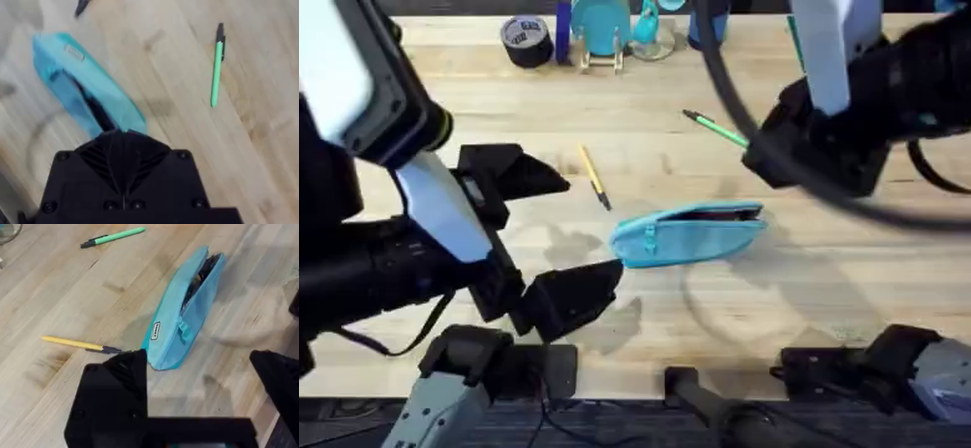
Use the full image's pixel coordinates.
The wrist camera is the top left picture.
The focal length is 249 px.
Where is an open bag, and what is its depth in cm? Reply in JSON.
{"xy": [86, 86], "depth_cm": 33.8}
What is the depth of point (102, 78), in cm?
37.4
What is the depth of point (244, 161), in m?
0.47
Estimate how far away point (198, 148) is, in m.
0.46
